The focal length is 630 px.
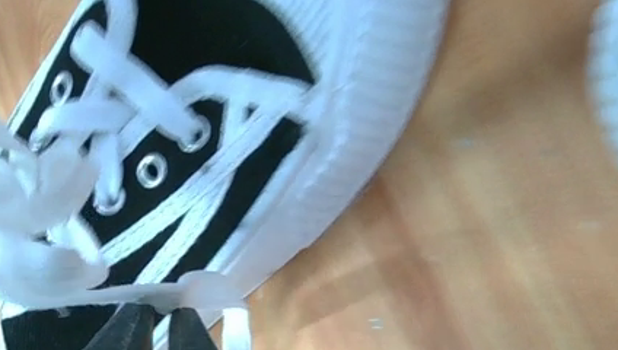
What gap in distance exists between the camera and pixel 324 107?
0.510 feet

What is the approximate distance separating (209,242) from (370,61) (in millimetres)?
61

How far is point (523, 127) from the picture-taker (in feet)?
0.549

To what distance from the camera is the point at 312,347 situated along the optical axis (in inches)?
7.84

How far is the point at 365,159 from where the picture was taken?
17.2 cm

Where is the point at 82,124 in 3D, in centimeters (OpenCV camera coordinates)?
(-6.2, -1.4, 16.7)

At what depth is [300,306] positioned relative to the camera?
20.1 centimetres

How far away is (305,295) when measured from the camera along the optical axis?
20.0 cm

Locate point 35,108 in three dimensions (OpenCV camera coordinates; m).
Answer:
(-0.081, -0.020, 0.177)

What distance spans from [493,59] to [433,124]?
0.069 feet

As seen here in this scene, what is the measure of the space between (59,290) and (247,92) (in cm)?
6.9

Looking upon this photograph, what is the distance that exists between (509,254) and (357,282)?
1.69 inches

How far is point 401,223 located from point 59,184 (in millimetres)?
96

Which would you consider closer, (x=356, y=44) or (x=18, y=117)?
(x=356, y=44)

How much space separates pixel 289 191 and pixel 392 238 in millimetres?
38

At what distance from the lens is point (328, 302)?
0.195 m

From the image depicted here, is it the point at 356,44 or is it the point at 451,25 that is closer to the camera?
the point at 356,44

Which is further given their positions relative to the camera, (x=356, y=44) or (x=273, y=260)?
(x=273, y=260)

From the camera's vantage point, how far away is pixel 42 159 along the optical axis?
0.133 meters

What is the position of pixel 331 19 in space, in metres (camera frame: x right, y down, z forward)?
(0.004, -0.035, 0.150)

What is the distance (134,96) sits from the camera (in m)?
0.165
